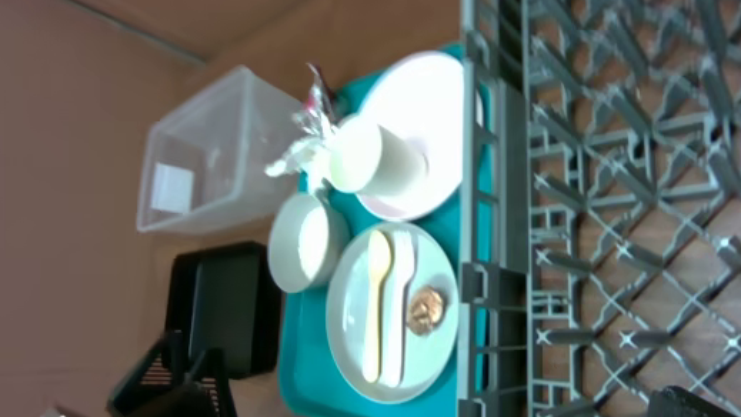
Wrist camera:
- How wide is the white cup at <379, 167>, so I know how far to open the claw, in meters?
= 0.065
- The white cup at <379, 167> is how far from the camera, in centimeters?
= 43.2
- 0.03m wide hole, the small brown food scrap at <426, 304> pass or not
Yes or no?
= no
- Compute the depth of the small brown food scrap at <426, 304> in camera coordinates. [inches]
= 17.9
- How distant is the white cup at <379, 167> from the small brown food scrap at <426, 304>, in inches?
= 5.5
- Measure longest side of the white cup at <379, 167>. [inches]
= 3.7
